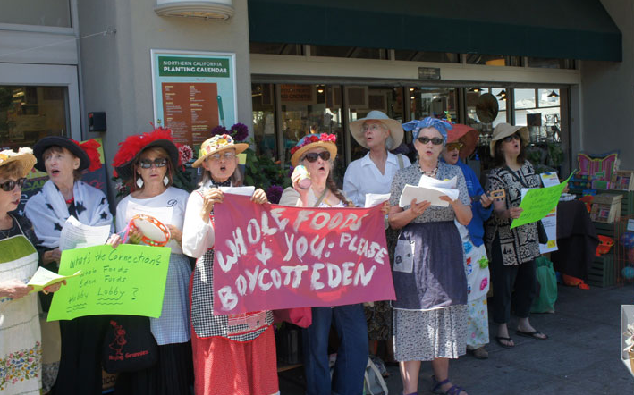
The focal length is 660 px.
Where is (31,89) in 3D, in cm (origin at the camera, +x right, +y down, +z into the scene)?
(-239, -90, 547)

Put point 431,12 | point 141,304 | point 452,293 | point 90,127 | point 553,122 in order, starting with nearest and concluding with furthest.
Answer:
point 141,304, point 452,293, point 90,127, point 431,12, point 553,122

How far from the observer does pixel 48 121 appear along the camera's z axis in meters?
5.60

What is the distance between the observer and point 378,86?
8.02 meters

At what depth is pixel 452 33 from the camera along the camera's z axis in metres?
7.13

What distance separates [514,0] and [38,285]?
6.81 m

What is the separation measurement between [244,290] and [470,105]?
6.15 meters

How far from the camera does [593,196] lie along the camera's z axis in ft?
27.0

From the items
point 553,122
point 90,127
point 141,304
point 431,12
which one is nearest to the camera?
point 141,304

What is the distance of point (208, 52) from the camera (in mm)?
5374

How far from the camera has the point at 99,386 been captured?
163 inches

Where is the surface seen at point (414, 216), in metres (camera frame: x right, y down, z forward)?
(0.65, 0.13, 4.35)

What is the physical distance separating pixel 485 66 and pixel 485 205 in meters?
4.21

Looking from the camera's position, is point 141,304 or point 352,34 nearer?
point 141,304

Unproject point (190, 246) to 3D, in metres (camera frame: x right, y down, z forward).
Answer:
(-0.75, 0.29, 3.86)

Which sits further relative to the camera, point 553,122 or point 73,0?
point 553,122

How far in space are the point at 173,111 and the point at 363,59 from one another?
9.82 feet

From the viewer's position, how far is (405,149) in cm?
567

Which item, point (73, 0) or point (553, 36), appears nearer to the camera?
point (73, 0)

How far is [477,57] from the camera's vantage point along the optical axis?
8704 millimetres

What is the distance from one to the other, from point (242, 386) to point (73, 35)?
11.5 feet

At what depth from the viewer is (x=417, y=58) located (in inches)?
316

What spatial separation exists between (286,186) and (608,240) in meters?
4.70
